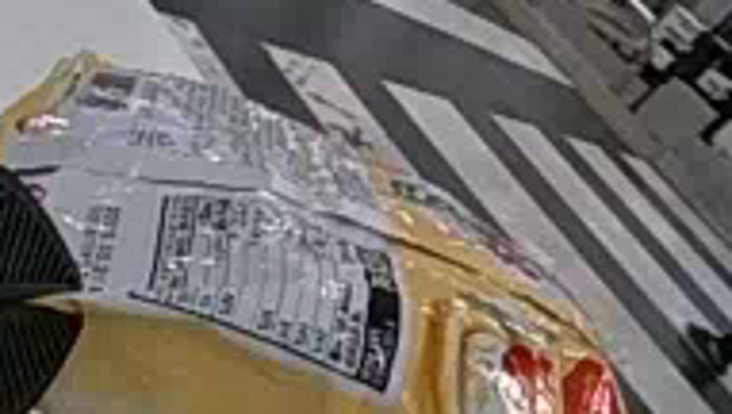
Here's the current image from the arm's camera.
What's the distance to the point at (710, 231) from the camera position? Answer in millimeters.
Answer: From where the picture was taken, the point at (710, 231) is about 5829 millimeters away.
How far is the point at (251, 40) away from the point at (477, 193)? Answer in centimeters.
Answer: The segment joining the point at (251, 40) and the point at (477, 193) has a length of 105.6 centimeters.
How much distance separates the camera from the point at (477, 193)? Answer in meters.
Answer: Relative to the camera, the point at (477, 193) sits at a depth of 3.349 meters.
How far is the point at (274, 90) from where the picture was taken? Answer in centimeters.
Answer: The estimated depth of the point at (274, 90) from the camera is 282.9 centimeters.
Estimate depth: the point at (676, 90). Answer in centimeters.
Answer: The point at (676, 90) is at a depth of 645.5 centimeters.
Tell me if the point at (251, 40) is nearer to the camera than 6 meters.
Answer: yes
